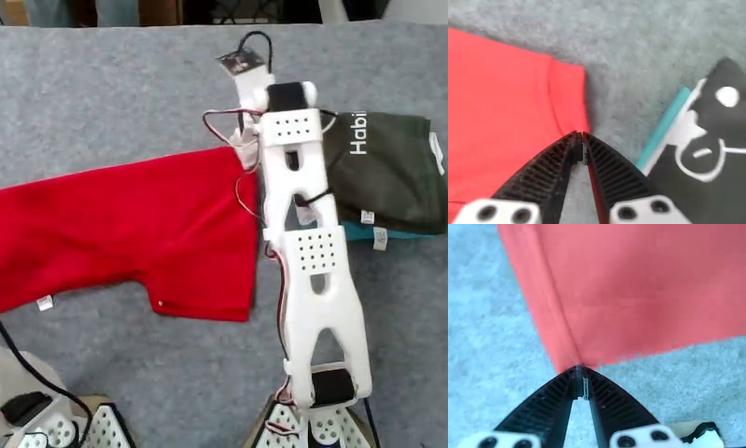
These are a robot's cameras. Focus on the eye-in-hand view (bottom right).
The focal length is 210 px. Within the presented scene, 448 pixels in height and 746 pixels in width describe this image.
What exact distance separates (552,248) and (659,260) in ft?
0.187

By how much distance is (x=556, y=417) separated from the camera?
3.38 inches

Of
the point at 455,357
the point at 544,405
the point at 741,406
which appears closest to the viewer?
the point at 544,405

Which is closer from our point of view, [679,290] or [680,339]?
[679,290]

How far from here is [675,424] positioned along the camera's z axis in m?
0.207

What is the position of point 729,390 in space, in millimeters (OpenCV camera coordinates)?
(121, 49, 187)

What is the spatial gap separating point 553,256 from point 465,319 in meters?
0.063

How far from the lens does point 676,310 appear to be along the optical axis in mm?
134

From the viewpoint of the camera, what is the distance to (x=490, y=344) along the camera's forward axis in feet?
0.439

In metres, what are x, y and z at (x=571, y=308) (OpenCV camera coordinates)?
(-0.012, -0.015, 0.125)

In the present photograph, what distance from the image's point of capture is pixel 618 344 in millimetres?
144

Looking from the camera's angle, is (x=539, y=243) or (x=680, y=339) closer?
(x=539, y=243)

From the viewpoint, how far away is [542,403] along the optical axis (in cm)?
9.4

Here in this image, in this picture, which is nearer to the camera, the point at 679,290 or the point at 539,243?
the point at 539,243

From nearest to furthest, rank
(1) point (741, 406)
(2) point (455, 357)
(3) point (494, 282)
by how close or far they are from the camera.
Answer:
(3) point (494, 282)
(2) point (455, 357)
(1) point (741, 406)

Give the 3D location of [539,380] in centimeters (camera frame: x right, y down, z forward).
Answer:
(-3.8, 3.3, 15.5)

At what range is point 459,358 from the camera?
13.7cm

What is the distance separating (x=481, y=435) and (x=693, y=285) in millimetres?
128

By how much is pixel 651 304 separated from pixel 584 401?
0.094 meters

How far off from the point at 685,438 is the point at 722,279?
7.07 inches

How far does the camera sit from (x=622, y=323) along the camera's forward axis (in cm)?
13.5

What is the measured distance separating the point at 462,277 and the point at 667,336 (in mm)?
128

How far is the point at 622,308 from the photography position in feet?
0.423
